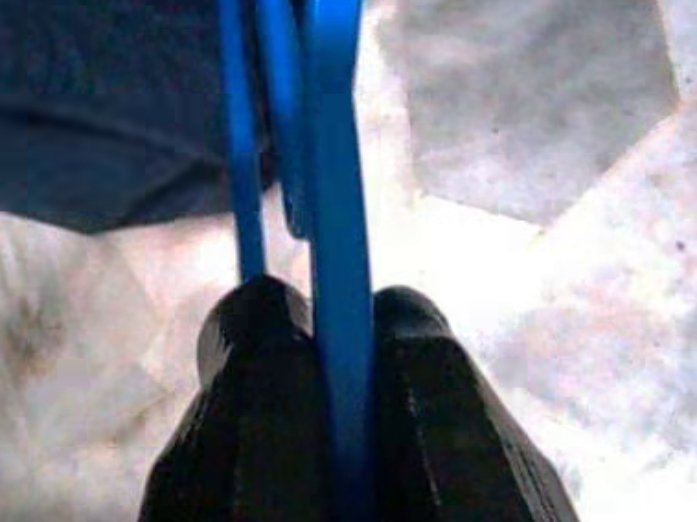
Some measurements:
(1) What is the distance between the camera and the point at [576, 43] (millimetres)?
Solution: About 884 millimetres
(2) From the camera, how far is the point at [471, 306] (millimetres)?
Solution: About 833 millimetres
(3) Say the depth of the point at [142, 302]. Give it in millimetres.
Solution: About 1071 millimetres
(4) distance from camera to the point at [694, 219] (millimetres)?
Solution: About 766 millimetres
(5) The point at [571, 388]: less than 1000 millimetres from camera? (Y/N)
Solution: Y
